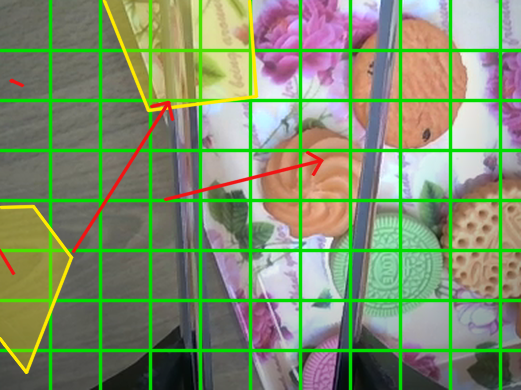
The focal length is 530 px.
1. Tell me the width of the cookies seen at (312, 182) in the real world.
Roughly 1.4in.
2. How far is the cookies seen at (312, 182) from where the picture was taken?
Roughly 7.5in.
